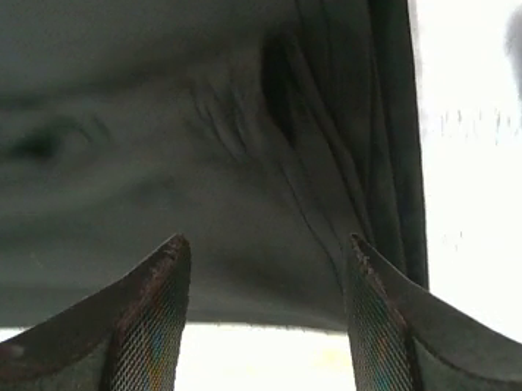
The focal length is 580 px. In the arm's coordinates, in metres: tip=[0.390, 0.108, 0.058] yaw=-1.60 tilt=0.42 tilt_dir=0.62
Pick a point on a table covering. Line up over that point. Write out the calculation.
Table covering: pixel (467, 34)
Where the gripper would land: (298, 173)
Offset right in the image ≈ 0.044 m
Offset up in the image ≈ 0.046 m
Image right, in the arm's axes = (cos(yaw), sin(yaw)) = (cos(-1.60), sin(-1.60)) = (-0.029, -1.000)
Image up, in the arm's axes = (-sin(yaw), cos(yaw)) = (1.000, -0.029)
Move = offset right × image right + offset up × image up = 0.044 × (-0.029, -1.000) + 0.046 × (1.000, -0.029) = (0.045, -0.045) m
Goal = tip + move = (0.390, 0.108) + (0.045, -0.045) = (0.435, 0.063) m
Distance to move = √(0.045² + (-0.045)²) = 0.064 m
Lined up to begin with (within 0.02 m)? 0.064 ≥ 0.02, so no
